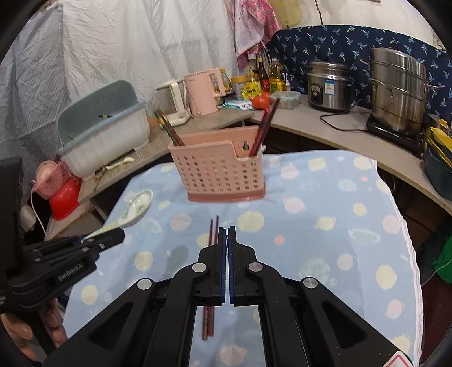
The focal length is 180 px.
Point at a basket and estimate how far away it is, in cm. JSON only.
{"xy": [215, 167], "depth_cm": 34.9}
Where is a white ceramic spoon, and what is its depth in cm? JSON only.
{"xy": [138, 205], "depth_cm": 21.4}
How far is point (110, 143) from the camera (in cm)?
53.5
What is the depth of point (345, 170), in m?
0.371
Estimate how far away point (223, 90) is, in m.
0.773
